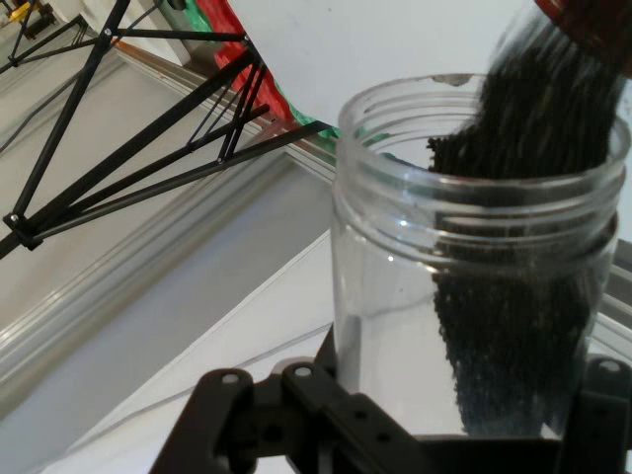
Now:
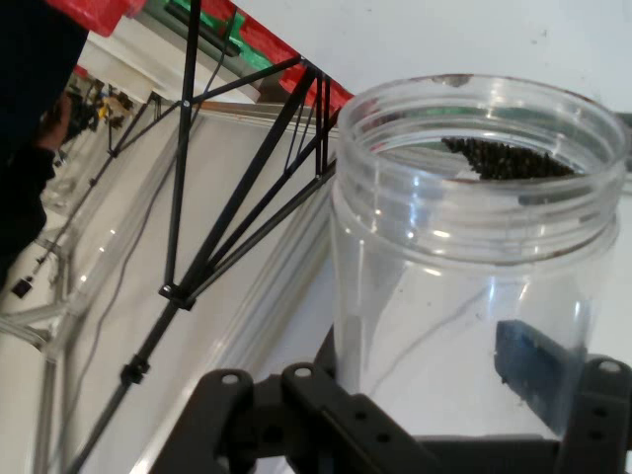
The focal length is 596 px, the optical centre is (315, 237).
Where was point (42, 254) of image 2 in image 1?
out of view
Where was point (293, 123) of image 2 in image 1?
[211, 102]
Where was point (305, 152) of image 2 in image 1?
[215, 134]
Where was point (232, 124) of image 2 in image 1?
[151, 81]
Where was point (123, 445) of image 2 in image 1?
out of view
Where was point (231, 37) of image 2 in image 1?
out of view
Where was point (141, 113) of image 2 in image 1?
[60, 32]
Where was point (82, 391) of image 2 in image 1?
out of view
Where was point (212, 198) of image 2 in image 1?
[103, 146]
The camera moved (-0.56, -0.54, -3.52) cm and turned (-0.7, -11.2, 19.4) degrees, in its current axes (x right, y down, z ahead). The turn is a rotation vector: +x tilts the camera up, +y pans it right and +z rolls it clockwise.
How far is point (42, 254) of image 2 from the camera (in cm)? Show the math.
Match in image 1: out of view, so can't triangulate
Estimated depth ≈ 389.6 cm
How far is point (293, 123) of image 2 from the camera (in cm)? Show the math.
Match in image 1: (211, 102)
Lens distortion: small
Corrected for the turn = (211, 102) rotated by (0.7, 11.2, -19.4) degrees = (287, 120)
Parallax in x = 287 - 293 = -6 px, too small to triangulate
Estimated depth ≈ 151.4 cm
